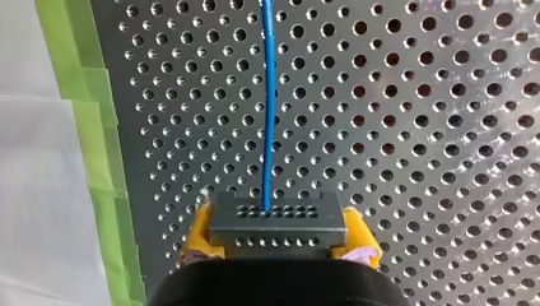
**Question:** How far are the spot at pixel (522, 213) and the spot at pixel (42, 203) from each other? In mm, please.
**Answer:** 419 mm

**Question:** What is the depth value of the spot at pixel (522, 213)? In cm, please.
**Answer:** 26.0 cm

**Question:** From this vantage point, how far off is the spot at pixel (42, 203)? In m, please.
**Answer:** 0.386 m

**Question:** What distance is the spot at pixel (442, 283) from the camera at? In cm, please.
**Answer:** 29.6 cm

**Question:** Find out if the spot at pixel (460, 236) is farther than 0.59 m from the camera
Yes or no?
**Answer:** no

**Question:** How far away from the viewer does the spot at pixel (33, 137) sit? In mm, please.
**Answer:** 352 mm

